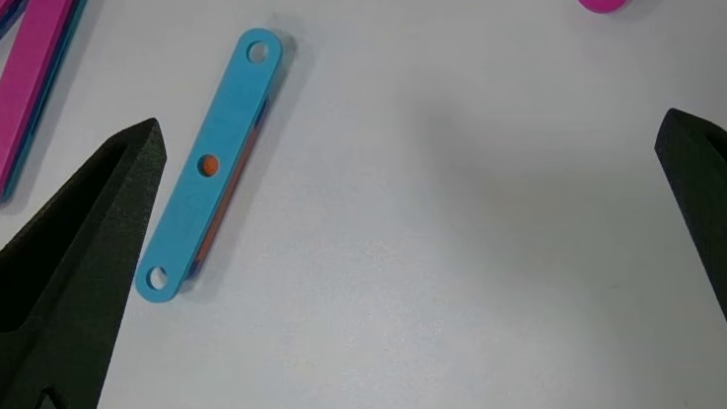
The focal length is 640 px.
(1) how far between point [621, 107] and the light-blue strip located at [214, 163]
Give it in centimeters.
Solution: 16.0 cm
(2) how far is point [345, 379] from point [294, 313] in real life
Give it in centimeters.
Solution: 3.2 cm
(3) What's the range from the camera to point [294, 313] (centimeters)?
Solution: 26.0 cm
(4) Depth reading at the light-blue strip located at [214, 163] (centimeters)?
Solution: 26.4 cm
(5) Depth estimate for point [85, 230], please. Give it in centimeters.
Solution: 9.0 cm
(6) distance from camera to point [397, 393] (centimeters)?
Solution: 24.8 cm
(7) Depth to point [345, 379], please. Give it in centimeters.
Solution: 25.3 cm
